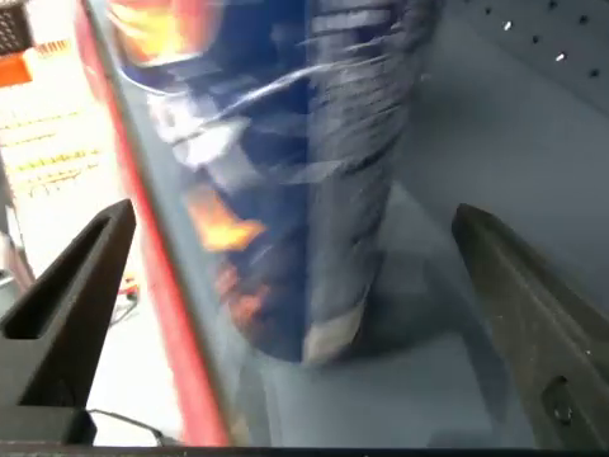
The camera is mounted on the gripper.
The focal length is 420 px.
depth at the point at column 317, row 248: 12.9 cm
the point at column 421, row 269 depth: 22.9 cm
distance the point at column 317, row 248 to the point at column 477, row 249: 4.4 cm
the point at column 421, row 269 to the point at column 32, row 351 straight line: 19.5 cm
the point at column 60, row 279 depth from viewpoint: 8.6 cm
the point at column 514, row 57/the point at column 32, row 351 farther from lens: the point at column 514, row 57
